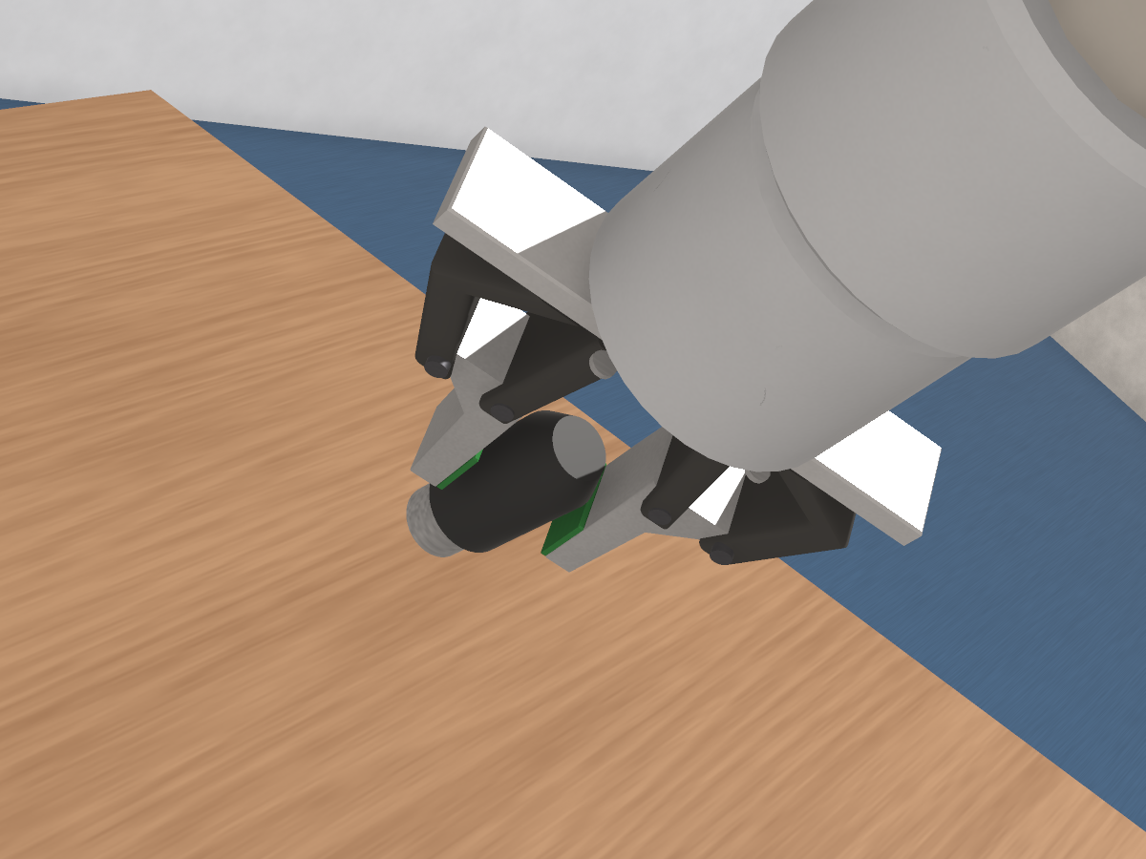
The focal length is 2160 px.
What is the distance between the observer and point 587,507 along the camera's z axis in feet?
1.407

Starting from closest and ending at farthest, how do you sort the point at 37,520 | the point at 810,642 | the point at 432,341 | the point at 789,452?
the point at 789,452 → the point at 432,341 → the point at 37,520 → the point at 810,642

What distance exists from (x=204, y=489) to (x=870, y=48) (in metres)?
0.335

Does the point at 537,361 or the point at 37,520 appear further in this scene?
the point at 37,520

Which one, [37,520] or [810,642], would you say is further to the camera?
[810,642]

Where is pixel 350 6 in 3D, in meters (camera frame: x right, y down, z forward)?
(-0.276, -0.525, 2.678)

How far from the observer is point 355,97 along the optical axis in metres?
2.776

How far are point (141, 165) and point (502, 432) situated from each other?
0.373 meters

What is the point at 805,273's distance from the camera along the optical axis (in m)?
0.329

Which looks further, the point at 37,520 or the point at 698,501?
the point at 37,520

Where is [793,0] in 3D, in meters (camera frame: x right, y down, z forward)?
(0.315, -0.615, 3.096)

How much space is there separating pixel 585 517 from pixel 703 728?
0.632 feet

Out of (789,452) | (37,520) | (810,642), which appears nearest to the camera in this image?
(789,452)

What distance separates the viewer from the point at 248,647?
0.550 m

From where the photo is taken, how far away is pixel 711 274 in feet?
1.121

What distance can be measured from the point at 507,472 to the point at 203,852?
4.99 inches

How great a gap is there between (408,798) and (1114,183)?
29.0 cm

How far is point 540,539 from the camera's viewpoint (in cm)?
65.2

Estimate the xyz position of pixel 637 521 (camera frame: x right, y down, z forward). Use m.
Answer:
(0.013, 0.018, 0.419)

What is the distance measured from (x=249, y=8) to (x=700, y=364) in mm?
2339

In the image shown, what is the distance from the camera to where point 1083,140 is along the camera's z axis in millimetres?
287

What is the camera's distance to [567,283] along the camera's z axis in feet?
1.218

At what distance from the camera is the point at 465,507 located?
1.415 ft
